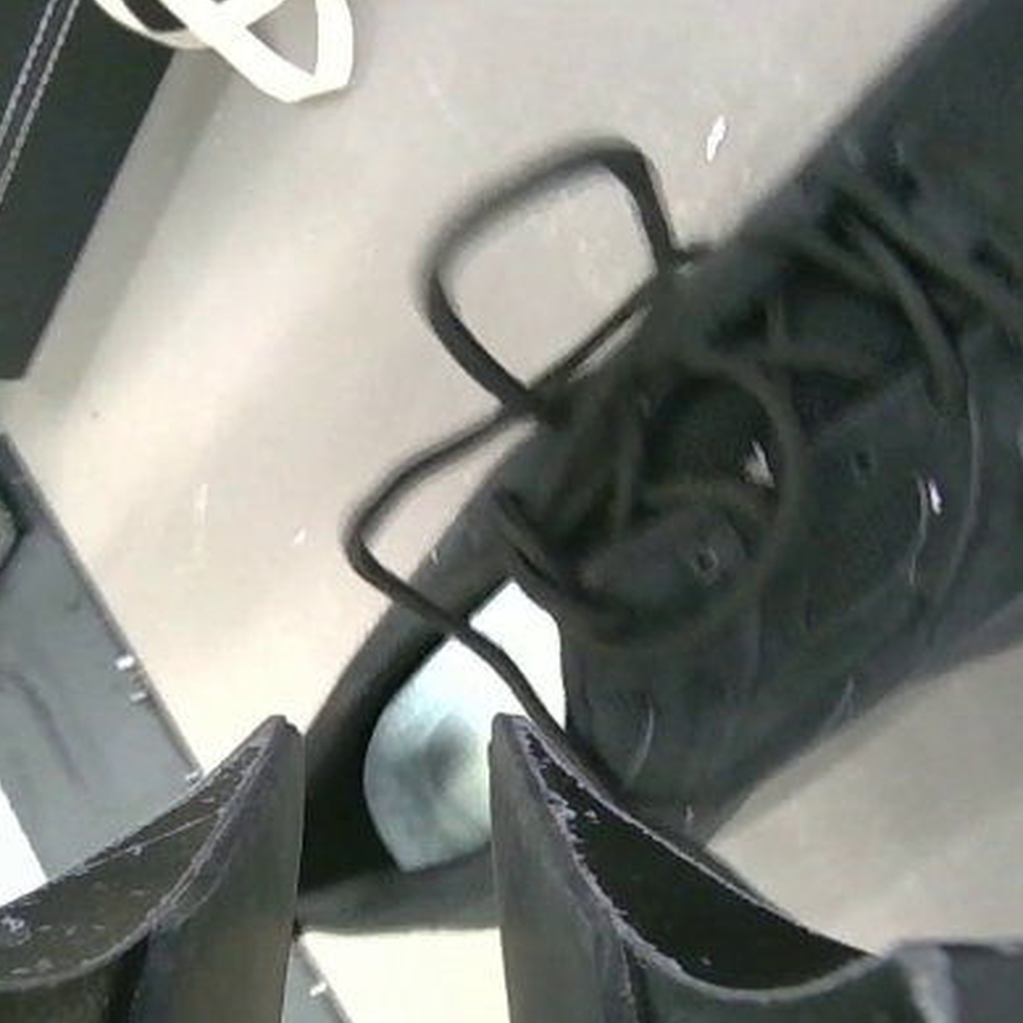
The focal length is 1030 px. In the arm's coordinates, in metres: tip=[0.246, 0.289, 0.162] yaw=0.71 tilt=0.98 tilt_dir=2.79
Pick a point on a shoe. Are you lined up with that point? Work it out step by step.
Shoe: at (879, 432)
Spot straight below the gripper: (553, 695)
Error right in the image ≈ 0.052 m
Error up in the image ≈ 0.046 m
Image right, in the arm's axes = (cos(yaw), sin(yaw)) = (cos(0.71), sin(0.71)) = (0.758, 0.652)
Image up, in the arm's axes = (-sin(yaw), cos(yaw)) = (-0.652, 0.758)
Move = error right × image right + error up × image up = 0.052 × (0.758, 0.652) + 0.046 × (-0.652, 0.758) = (0.009, 0.069) m
Target = tip + move = (0.246, 0.289) + (0.009, 0.069) = (0.255, 0.358) m
Distance to move = √(0.009² + 0.069²) = 0.070 m
Lined up (within 0.02 m)? 0.070 ≥ 0.02, so no
